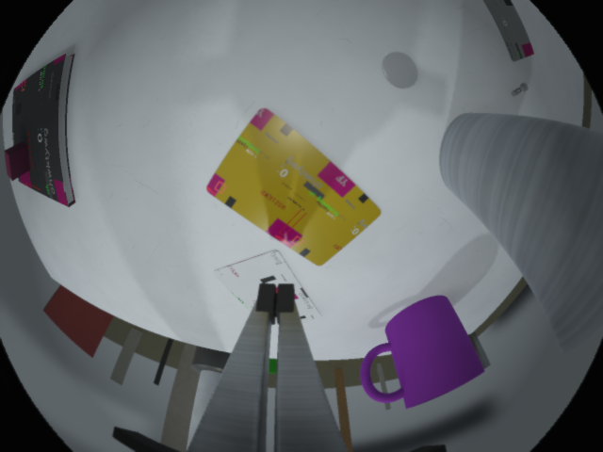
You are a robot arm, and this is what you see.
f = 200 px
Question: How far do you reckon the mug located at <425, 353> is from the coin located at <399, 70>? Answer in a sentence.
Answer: From the mug located at <425, 353> to the coin located at <399, 70> it is 197 mm.

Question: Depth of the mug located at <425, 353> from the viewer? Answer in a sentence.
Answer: The mug located at <425, 353> has a depth from the camera of 120 mm.

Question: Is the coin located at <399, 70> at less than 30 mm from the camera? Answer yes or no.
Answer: no

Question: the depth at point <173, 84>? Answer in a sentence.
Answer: The z-distance from the camera to point <173, 84> is 68 mm.

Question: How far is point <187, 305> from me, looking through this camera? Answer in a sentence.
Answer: Relative to the camera, point <187, 305> sits at a depth of 157 mm.

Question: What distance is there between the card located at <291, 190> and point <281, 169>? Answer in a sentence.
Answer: The actual distance between the card located at <291, 190> and point <281, 169> is close to 13 mm.

